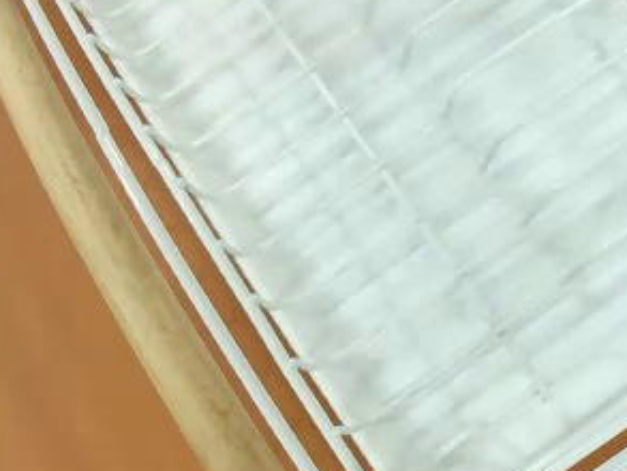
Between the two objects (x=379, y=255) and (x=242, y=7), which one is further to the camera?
(x=242, y=7)

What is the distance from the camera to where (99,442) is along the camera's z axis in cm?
30.7

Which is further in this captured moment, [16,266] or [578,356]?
[16,266]

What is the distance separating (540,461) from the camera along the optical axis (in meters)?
0.260

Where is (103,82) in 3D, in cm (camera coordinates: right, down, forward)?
(-9.1, -6.6, 32.4)

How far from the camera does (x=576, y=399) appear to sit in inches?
10.44

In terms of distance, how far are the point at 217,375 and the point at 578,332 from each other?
0.516 ft

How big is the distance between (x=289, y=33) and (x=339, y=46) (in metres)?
0.023

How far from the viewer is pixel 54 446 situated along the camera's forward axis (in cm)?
31.2

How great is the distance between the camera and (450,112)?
0.298 metres

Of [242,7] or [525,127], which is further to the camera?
[242,7]

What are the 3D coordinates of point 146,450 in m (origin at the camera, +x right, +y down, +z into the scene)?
(-0.069, 0.085, 0.301)

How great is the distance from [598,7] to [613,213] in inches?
3.41

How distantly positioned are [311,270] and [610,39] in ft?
0.494

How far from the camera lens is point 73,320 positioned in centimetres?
32.0

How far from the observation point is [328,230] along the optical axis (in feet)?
0.984

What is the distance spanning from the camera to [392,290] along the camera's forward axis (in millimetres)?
289

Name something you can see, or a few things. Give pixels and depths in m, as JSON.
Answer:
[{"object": "wooden handle", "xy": [101, 210], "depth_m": 0.176}]
